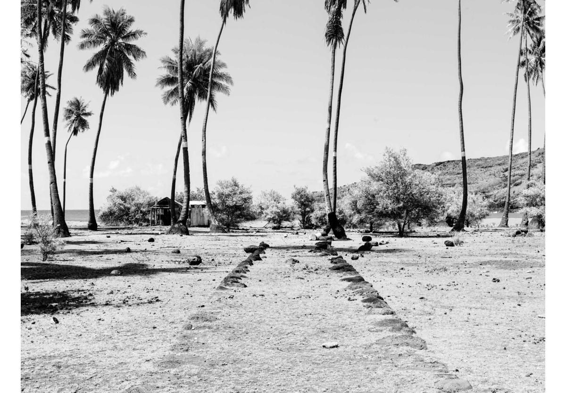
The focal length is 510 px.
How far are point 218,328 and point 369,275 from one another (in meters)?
6.31

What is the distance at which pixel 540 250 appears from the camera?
715 inches

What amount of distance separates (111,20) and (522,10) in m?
31.6

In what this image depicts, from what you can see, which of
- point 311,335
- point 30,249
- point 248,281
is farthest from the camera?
point 30,249

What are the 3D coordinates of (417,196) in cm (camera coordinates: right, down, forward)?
(762, 1, 2906)

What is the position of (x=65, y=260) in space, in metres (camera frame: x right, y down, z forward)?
(-6.30, 1.86, 14.81)

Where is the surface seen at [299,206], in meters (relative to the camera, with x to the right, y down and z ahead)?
(1.64, 1.02, 51.50)

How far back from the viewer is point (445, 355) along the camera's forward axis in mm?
5449

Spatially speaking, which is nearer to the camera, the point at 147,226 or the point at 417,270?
the point at 417,270

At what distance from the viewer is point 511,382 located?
15.1ft

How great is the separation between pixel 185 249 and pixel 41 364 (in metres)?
14.6

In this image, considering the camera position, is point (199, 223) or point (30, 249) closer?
point (30, 249)

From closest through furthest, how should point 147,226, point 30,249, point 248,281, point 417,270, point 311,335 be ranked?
1. point 311,335
2. point 248,281
3. point 417,270
4. point 30,249
5. point 147,226

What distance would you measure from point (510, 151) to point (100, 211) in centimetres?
4077

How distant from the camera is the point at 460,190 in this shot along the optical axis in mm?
52906

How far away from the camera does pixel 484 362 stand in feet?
17.1

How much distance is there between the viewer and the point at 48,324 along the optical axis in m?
6.77

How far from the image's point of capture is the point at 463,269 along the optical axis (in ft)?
43.8

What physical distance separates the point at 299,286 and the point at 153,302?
310 centimetres

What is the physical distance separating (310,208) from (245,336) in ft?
150

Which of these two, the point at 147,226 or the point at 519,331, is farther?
the point at 147,226

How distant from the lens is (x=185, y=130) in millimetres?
30266

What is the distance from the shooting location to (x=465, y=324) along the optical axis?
6914mm
